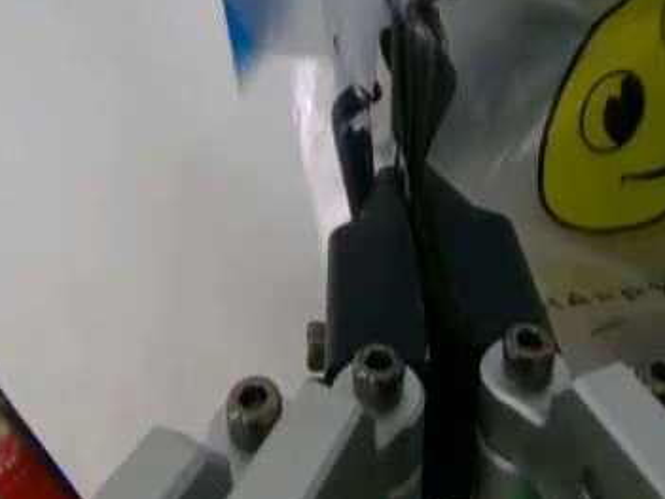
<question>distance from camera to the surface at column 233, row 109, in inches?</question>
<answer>16.5 inches</answer>
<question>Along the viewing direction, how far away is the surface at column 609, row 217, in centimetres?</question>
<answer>26.9 centimetres</answer>
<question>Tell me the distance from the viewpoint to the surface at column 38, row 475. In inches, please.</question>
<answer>33.1 inches</answer>
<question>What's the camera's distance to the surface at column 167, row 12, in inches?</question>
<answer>16.0 inches</answer>
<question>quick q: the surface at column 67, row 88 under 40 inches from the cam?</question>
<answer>yes</answer>
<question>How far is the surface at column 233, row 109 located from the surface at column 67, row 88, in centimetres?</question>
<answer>16.1 centimetres</answer>
